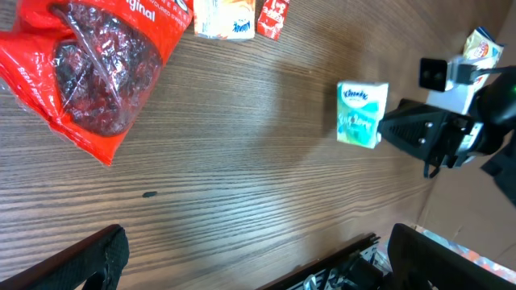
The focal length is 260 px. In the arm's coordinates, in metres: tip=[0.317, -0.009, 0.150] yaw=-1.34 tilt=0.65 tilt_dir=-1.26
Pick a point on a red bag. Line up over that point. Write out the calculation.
Red bag: at (86, 49)
Spot straight below the gripper: (137, 122)
Offset right in the picture ≈ -0.029 m
Offset up in the picture ≈ 0.061 m
Picture right, in the arm's axes = (cos(yaw), sin(yaw)) = (cos(-1.34), sin(-1.34)) = (0.229, -0.973)
Picture up, in the arm's axes = (-sin(yaw), cos(yaw)) = (0.973, 0.229)
Move = offset right × picture right + offset up × picture up = -0.029 × (0.229, -0.973) + 0.061 × (0.973, 0.229) = (0.053, 0.042) m
Goal = tip + move = (0.317, -0.009) + (0.053, 0.042) = (0.370, 0.033) m
Distance to move = √(0.053² + 0.042²) = 0.068 m
Lined up to begin with (within 0.02 m)? 0.068 ≥ 0.02, so no
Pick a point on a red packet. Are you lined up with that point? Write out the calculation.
Red packet: at (272, 15)
Spot straight below the gripper: (137, 122)
Offset right in the picture ≈ 0.141 m
Offset up in the picture ≈ 0.085 m
Picture right, in the arm's axes = (cos(yaw), sin(yaw)) = (cos(-1.34), sin(-1.34)) = (0.229, -0.973)
Picture up, in the arm's axes = (-sin(yaw), cos(yaw)) = (0.973, 0.229)
Move = offset right × picture right + offset up × picture up = 0.141 × (0.229, -0.973) + 0.085 × (0.973, 0.229) = (0.115, -0.118) m
Goal = tip + move = (0.317, -0.009) + (0.115, -0.118) = (0.432, -0.127) m
Distance to move = √(0.115² + (-0.118)²) = 0.165 m
Lined up (within 0.02 m)? 0.165 ≥ 0.02, so no
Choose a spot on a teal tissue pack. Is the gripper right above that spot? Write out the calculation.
Teal tissue pack: at (360, 96)
Spot straight below the gripper: (137, 122)
Offset right in the picture ≈ 0.237 m
Offset up in the picture ≈ 0.002 m
Picture right, in the arm's axes = (cos(yaw), sin(yaw)) = (cos(-1.34), sin(-1.34)) = (0.229, -0.973)
Picture up, in the arm's axes = (-sin(yaw), cos(yaw)) = (0.973, 0.229)
Move = offset right × picture right + offset up × picture up = 0.237 × (0.229, -0.973) + 0.002 × (0.973, 0.229) = (0.056, -0.230) m
Goal = tip + move = (0.317, -0.009) + (0.056, -0.230) = (0.373, -0.239) m
Distance to move = √(0.056² + (-0.230)²) = 0.237 m
Lined up (within 0.02 m)? 0.237 ≥ 0.02, so no
